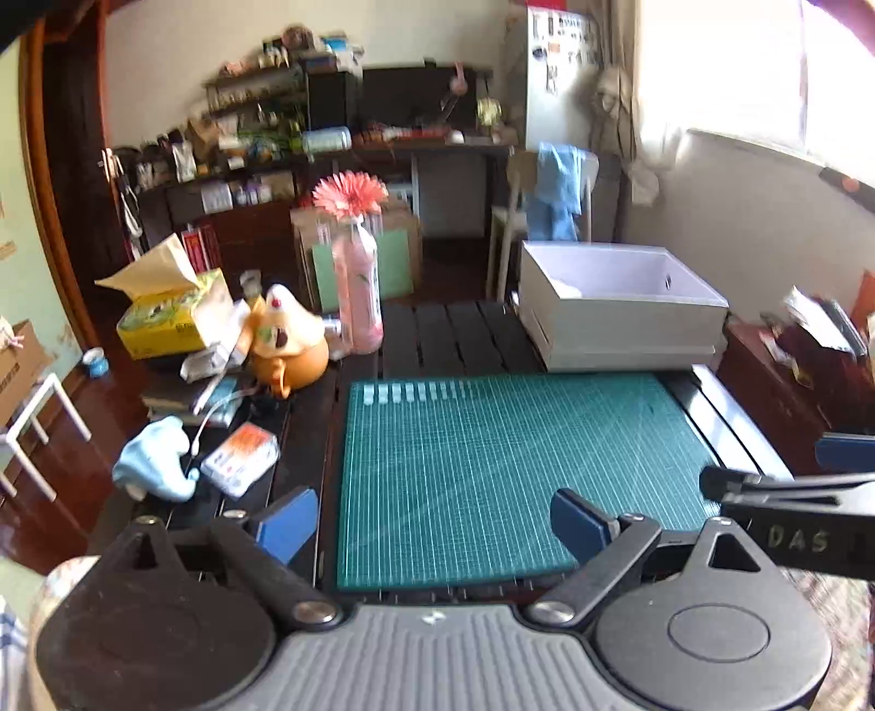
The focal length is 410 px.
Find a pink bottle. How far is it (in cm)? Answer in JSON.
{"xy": [354, 248], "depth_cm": 51.7}
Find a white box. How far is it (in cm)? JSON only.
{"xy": [596, 307], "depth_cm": 49.1}
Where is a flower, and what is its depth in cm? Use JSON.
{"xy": [348, 193], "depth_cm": 49.3}
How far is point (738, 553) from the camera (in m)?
0.066
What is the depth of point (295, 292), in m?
1.994
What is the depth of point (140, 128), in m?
1.581
